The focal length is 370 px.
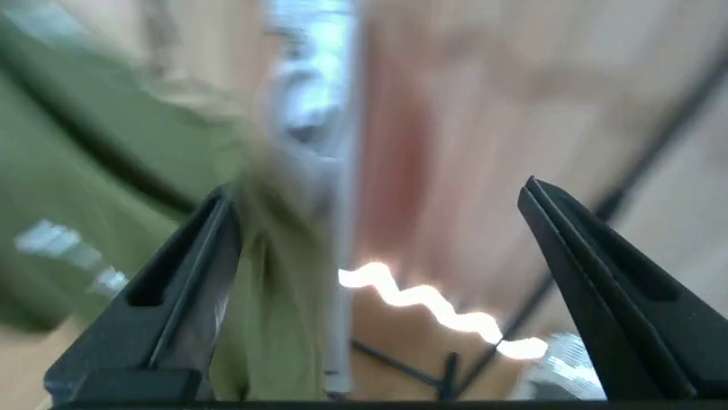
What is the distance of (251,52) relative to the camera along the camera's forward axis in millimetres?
824

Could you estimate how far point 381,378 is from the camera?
3.354 feet

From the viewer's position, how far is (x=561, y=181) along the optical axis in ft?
2.744

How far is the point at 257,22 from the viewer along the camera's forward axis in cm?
75.6

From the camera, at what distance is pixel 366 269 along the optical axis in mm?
1266

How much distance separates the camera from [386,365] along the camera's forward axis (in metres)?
1.048
